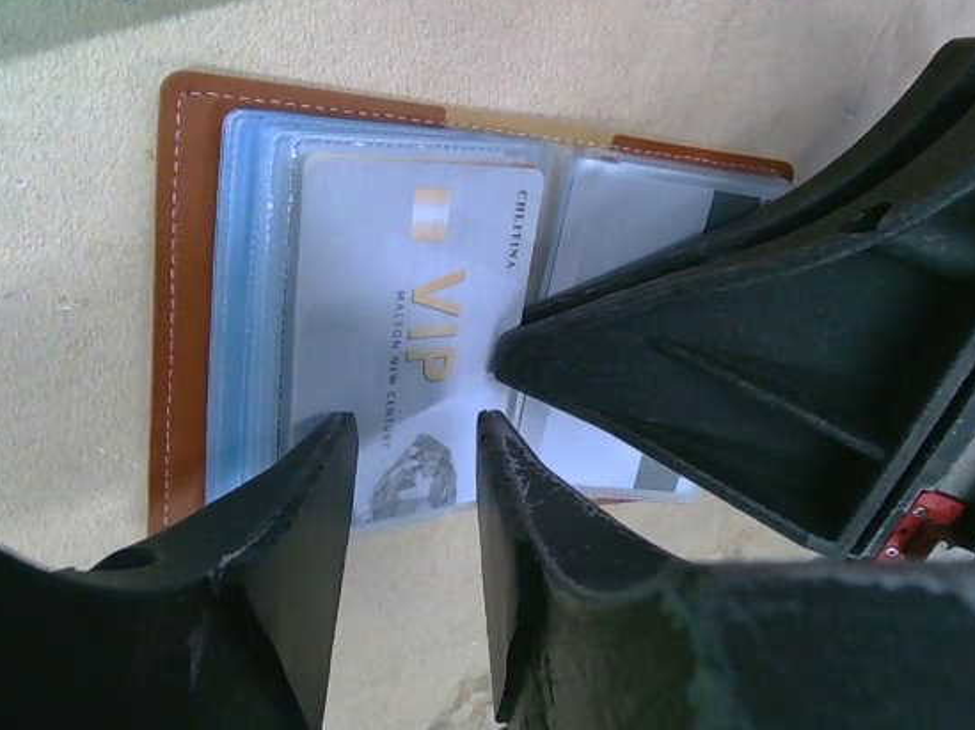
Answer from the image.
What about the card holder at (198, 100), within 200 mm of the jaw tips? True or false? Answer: True
